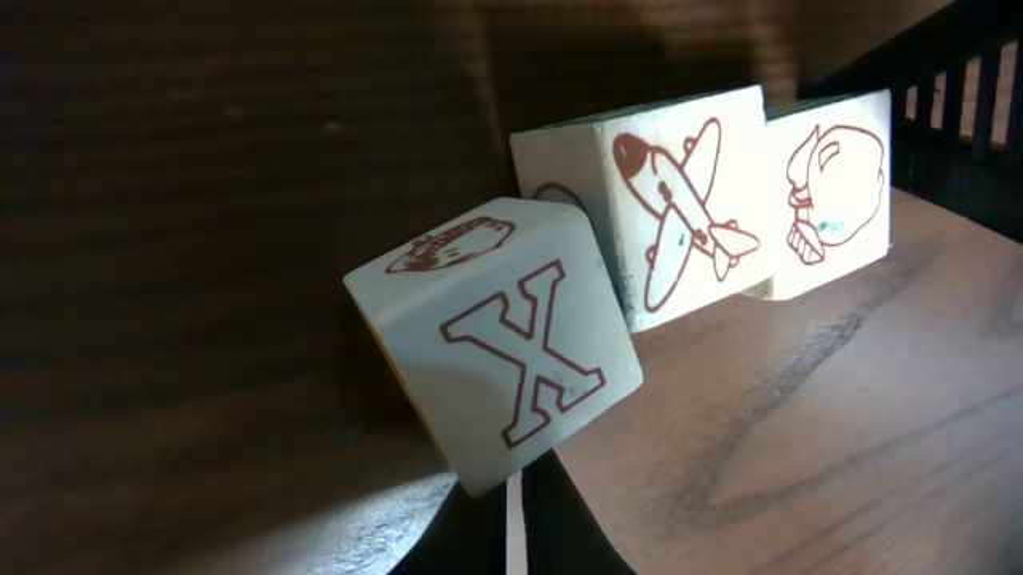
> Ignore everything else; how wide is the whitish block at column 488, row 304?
Approx. 0.031 metres
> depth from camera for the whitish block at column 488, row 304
Approx. 0.067 metres
